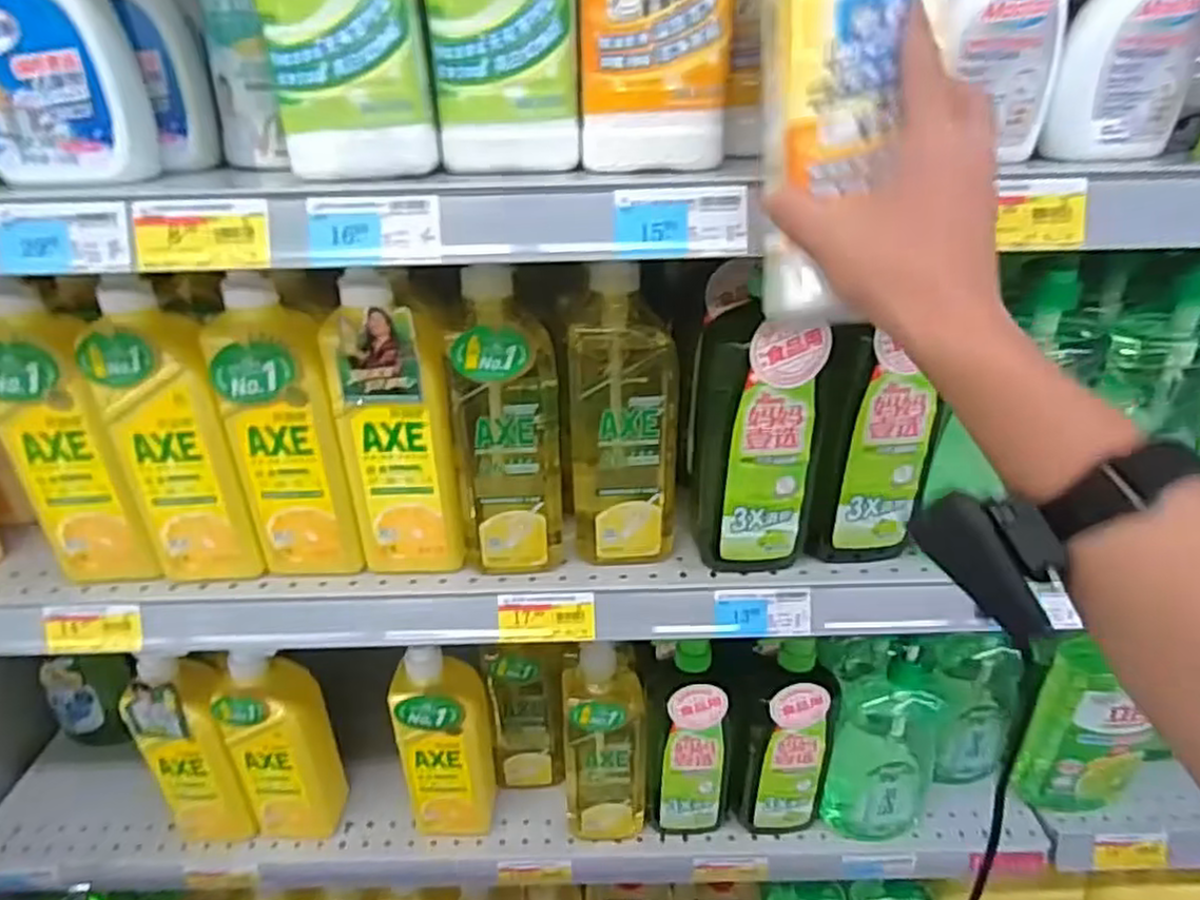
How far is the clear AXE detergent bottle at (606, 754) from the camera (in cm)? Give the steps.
Edges: (604, 641), (604, 841)
Physical span ≈ 20.8 cm
Apparent span = 841 - 641 = 200 px
Focal length ≈ 750 px
Distance = focal length * physical span / apparent span = 750 * 20.8 / 200 = 78.0 cm
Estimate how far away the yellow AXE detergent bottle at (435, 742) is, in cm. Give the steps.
Edges: (425, 646), (467, 837)
Physical span ≈ 20.7 cm
Apparent span = sqrt((467 - 425)^2 + (837 - 646)^2) = 196 px
Distance = focal length * physical span / apparent span = 750 * 20.7 / 196 = 79.2 cm
